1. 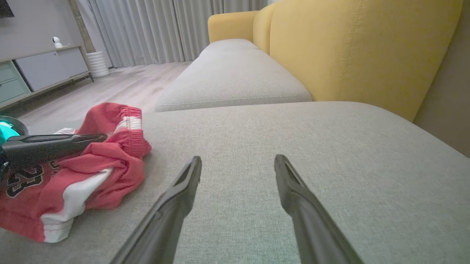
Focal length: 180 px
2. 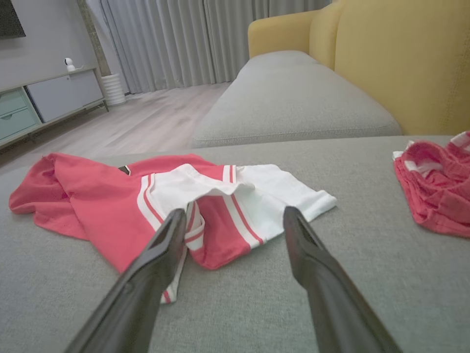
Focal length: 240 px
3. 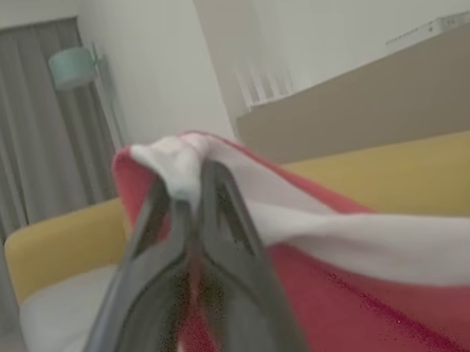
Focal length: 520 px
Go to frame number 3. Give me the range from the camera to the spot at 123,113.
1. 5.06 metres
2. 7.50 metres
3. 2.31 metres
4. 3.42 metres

4.

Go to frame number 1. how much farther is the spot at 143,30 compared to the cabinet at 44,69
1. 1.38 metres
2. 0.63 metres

1.

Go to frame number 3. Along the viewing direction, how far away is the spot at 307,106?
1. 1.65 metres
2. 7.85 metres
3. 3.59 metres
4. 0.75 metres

1.

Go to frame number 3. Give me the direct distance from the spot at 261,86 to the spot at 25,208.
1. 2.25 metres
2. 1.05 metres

1.

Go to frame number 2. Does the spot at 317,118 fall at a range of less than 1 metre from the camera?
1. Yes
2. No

1.

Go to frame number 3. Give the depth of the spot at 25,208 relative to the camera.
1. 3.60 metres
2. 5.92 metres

1.

